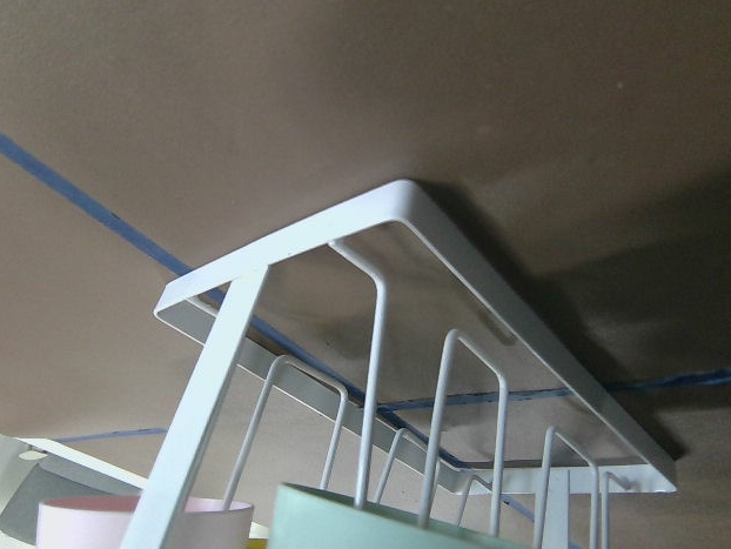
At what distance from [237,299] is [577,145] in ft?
0.372

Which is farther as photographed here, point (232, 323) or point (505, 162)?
point (232, 323)

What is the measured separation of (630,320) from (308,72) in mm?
133

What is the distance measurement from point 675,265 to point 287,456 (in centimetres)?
31.8

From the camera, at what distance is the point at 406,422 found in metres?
0.303

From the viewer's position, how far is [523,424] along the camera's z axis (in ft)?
0.894

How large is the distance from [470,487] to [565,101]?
27.6 cm

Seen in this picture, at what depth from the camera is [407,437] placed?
1.017 ft

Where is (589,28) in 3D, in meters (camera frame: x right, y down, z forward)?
(0.045, -0.049, 0.109)

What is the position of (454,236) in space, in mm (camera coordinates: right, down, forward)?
(26, -11, 161)

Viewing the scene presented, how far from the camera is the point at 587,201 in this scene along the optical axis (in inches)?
5.74

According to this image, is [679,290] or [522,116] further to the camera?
[679,290]

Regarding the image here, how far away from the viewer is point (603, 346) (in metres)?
0.201

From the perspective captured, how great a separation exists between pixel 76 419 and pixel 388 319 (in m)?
0.339

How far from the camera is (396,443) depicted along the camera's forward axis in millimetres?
300

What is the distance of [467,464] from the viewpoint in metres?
0.340

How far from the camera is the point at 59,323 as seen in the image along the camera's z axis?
0.935ft

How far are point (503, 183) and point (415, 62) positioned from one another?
0.138ft

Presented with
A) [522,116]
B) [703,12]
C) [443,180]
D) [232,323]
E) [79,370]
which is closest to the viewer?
[703,12]

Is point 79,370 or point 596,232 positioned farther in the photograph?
point 79,370

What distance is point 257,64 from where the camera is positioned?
0.430ft

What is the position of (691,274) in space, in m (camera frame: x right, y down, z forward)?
(0.096, 0.000, 0.161)

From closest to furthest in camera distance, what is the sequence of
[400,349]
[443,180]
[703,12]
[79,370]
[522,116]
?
1. [703,12]
2. [522,116]
3. [443,180]
4. [400,349]
5. [79,370]
